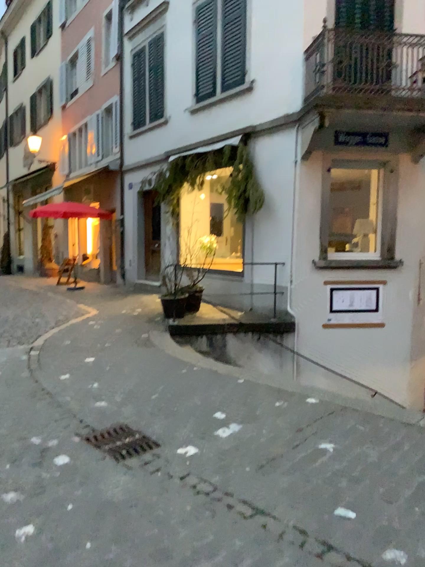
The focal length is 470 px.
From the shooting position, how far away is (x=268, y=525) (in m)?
2.33

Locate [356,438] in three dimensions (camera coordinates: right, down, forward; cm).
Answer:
(100, 111, 322)

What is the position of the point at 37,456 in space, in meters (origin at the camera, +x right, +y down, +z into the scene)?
(-1.12, 1.15, 3.02)

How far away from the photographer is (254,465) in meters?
2.92

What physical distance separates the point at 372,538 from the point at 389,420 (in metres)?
1.41

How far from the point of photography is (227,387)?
14.0 ft

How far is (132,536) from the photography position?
223 centimetres

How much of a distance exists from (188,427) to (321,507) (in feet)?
4.21

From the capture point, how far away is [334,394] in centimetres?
408

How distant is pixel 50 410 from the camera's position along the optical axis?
3.81 metres

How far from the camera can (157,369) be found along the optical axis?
15.6ft

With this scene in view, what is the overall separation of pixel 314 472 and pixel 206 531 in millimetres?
838

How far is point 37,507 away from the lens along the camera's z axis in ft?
8.00

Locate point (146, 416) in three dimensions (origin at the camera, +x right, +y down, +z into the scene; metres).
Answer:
(-0.52, 1.10, 3.71)

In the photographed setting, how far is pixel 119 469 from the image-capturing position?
9.48ft
